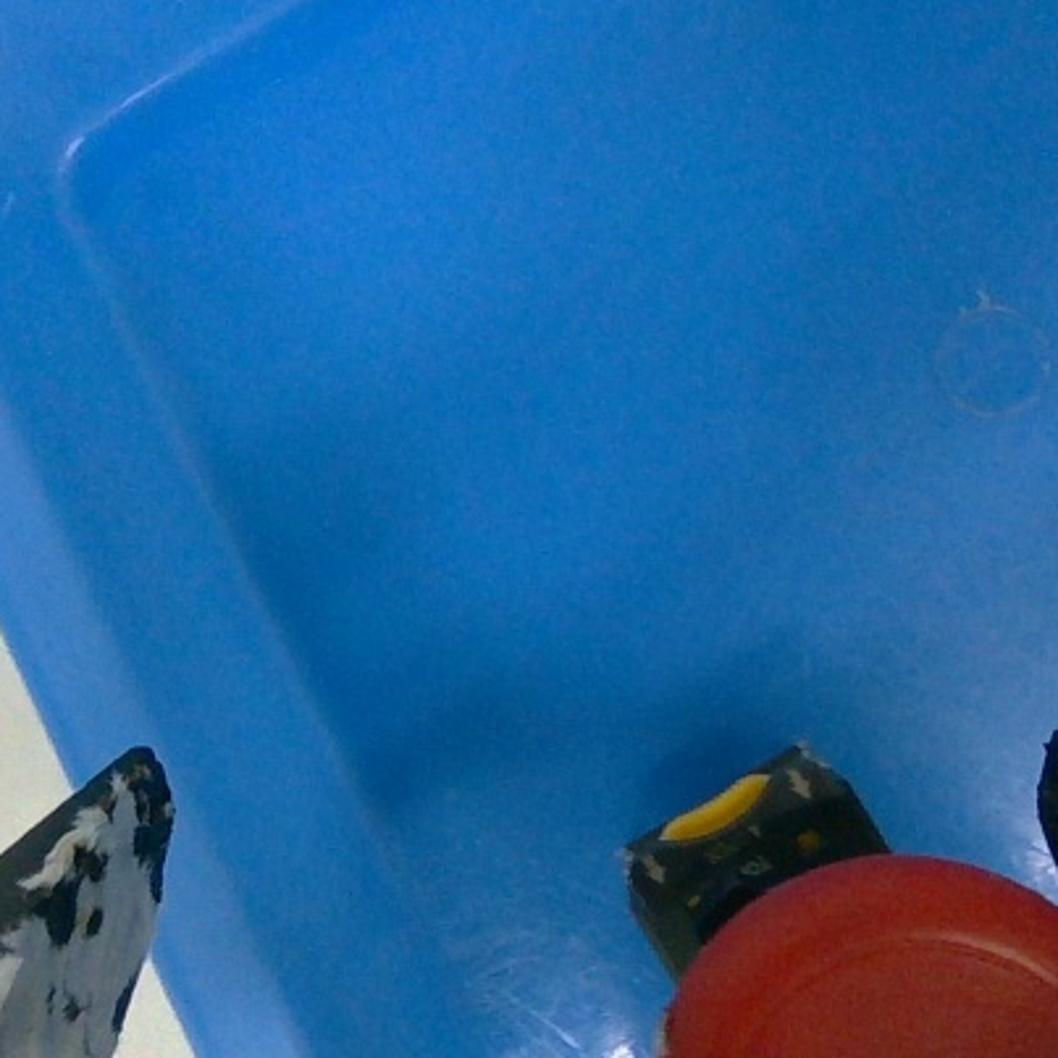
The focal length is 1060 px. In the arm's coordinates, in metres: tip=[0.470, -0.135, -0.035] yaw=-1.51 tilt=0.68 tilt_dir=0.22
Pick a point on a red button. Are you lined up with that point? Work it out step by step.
Red button: at (901, 1001)
Where the gripper would land if lowered vertically: (636, 744)
Gap right in the image: about 0.022 m
Gap up in the image: about -0.014 m
Image right, in the arm's axes = (cos(yaw), sin(yaw)) = (cos(-1.51), sin(-1.51)) = (0.061, -0.998)
Image up, in the arm's axes = (-sin(yaw), cos(yaw)) = (0.998, 0.061)
Move = gap right * image right + gap up * image up = 0.022 * (0.061, -0.998) + (-0.014) * (0.998, 0.061) = (-0.013, -0.023) m
Goal = tip + move = (0.470, -0.135) + (-0.013, -0.023) = (0.457, -0.158) m
Length of the move = sqrt((-0.013)^2 + (-0.023)^2) = 0.026 m
Lined up (within 0.02 m)? 0.026 >= 0.02, so no
